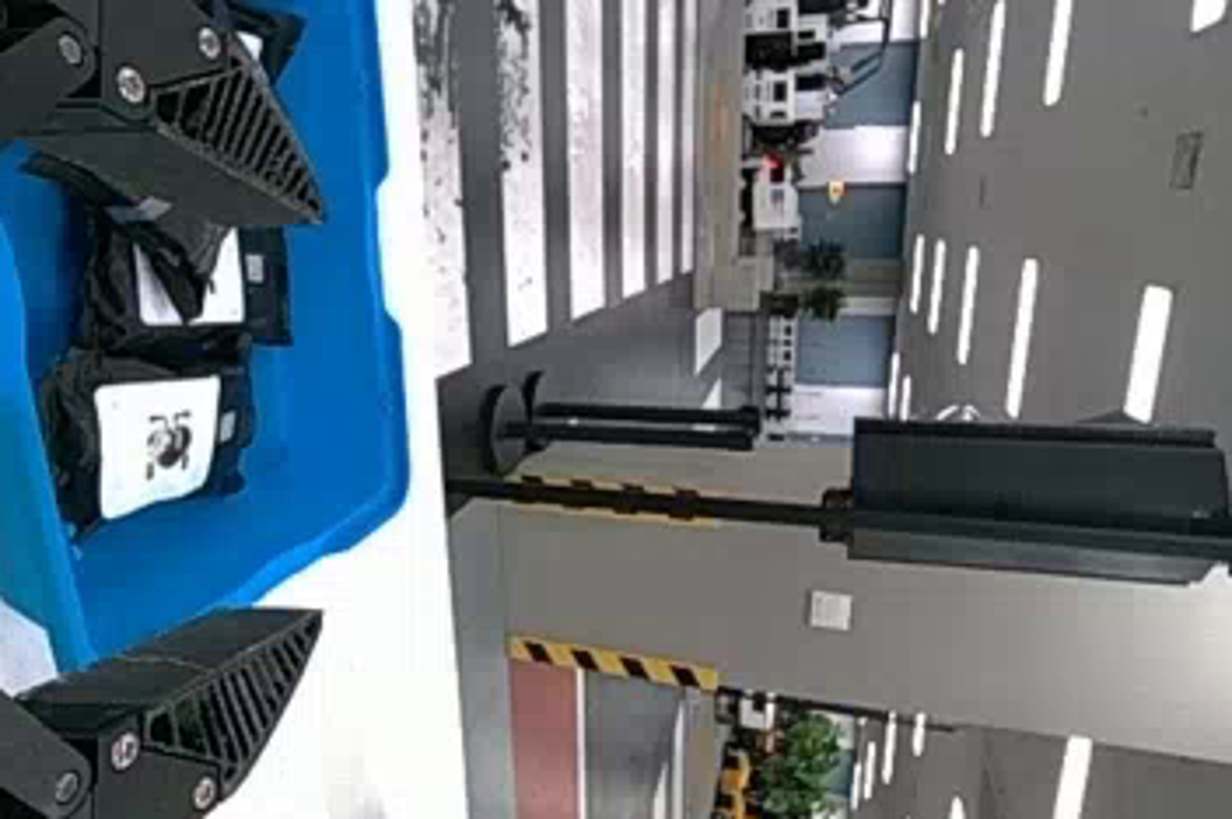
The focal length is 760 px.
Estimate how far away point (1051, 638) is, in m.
2.297
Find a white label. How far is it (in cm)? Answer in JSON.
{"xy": [159, 414], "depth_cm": 33.8}
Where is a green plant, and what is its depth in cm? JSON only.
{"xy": [792, 789], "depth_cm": 1029.1}
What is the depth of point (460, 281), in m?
2.357
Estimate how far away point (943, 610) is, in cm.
237.6
